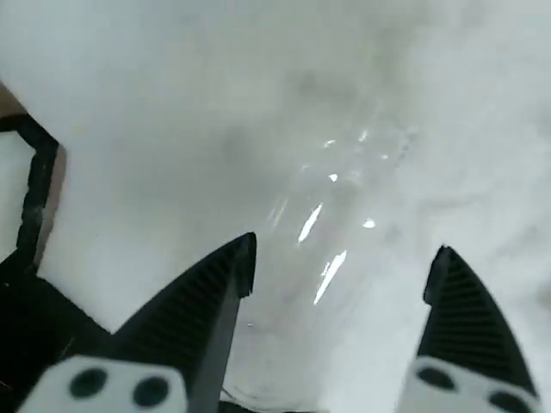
Out of pixel (241, 79) and pixel (535, 277), closest to the camera is pixel (241, 79).
In this image, the depth of pixel (97, 172) is roughly 15 cm.
The image puts pixel (243, 399) at a depth of 19 cm.
